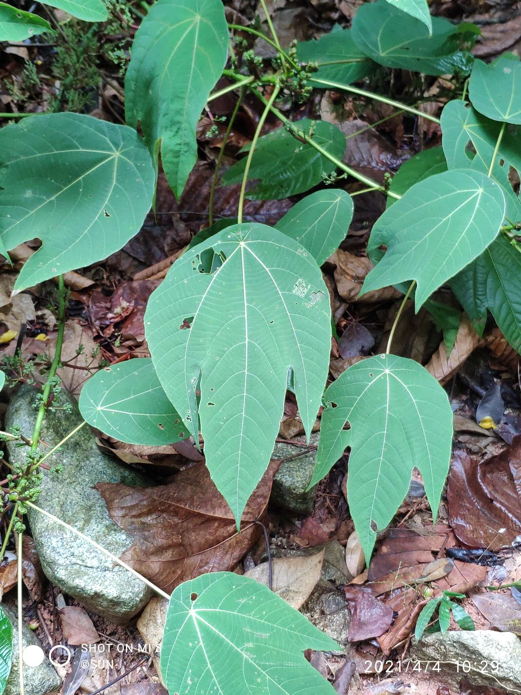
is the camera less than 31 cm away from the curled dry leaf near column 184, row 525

No.

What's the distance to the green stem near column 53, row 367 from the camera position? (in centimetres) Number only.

60.9

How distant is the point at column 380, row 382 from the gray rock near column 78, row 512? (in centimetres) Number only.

29.2

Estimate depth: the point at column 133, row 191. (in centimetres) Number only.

51.3

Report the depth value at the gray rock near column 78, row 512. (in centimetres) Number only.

58.2

